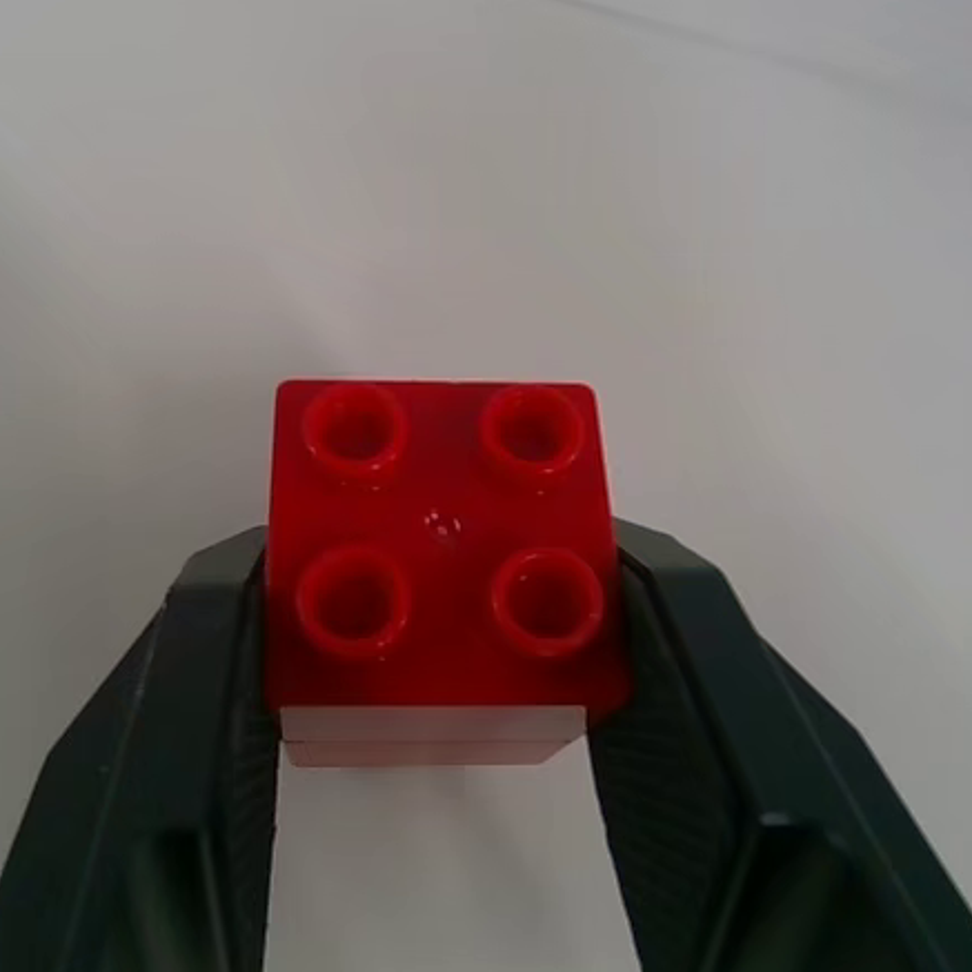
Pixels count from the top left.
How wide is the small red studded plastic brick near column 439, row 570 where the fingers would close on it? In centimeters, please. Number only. 3.1
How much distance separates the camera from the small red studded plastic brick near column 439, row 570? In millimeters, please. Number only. 78
